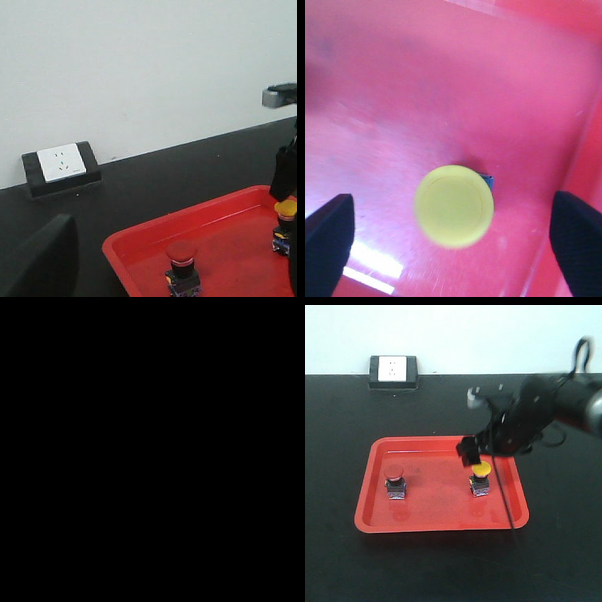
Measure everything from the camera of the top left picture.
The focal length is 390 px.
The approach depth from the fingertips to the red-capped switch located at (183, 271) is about 288 mm.
